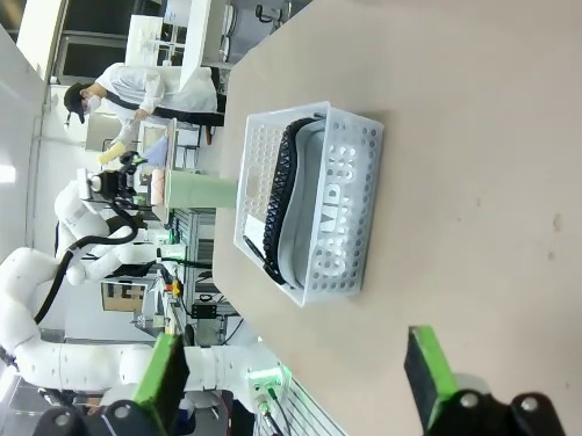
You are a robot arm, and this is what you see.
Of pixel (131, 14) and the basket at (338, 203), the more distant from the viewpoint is pixel (131, 14).
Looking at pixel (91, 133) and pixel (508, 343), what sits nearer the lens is pixel (508, 343).
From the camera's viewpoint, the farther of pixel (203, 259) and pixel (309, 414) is pixel (203, 259).
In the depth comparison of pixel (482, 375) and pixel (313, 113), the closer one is pixel (482, 375).
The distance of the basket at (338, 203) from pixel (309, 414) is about 61.7 centimetres.
